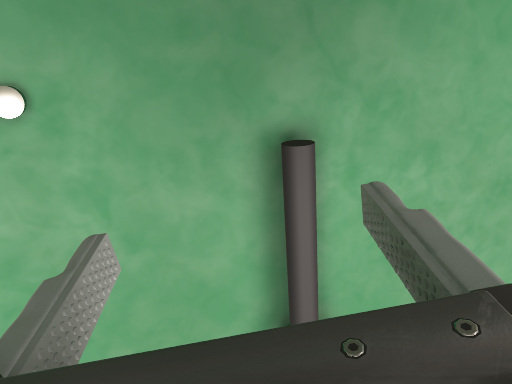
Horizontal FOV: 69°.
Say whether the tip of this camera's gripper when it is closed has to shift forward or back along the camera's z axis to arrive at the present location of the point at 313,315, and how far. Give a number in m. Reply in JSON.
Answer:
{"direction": "forward", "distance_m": 0.230}

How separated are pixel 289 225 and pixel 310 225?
0.067ft

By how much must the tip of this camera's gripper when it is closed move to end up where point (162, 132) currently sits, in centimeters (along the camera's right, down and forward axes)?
(-7.6, -7.0, 17.1)

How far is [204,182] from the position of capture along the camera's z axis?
0.359m

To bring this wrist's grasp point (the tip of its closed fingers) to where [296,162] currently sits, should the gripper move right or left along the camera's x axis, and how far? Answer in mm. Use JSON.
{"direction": "right", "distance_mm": 45}

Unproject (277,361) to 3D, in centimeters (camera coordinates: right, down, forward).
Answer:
(0.4, 3.1, 6.8)

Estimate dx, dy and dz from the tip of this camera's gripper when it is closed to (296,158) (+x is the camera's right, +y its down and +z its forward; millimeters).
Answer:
(45, -46, 173)

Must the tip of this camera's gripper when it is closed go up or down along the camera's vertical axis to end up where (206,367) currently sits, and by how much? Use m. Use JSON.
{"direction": "down", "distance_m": 0.017}

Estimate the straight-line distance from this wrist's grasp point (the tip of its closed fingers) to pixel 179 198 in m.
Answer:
0.205

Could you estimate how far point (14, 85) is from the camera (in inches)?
11.59

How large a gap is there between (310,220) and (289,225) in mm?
21

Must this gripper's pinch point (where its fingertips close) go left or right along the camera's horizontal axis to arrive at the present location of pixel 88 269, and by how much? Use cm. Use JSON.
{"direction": "left", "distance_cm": 5.5}

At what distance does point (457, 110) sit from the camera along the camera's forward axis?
40.6cm

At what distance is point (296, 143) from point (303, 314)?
18.0cm

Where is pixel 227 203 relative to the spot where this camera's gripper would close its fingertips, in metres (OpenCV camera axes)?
(-0.020, -0.004, 0.208)

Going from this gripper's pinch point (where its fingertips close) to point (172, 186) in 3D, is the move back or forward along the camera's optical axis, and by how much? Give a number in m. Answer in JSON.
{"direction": "forward", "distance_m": 0.189}

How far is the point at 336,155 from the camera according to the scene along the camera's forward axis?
38.6cm

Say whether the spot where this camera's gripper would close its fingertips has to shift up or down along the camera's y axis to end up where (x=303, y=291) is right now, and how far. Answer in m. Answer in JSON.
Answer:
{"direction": "down", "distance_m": 0.087}

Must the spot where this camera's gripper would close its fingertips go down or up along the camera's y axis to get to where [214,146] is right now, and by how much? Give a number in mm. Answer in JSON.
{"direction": "up", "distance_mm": 59}

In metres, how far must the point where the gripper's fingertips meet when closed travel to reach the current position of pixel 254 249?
0.238
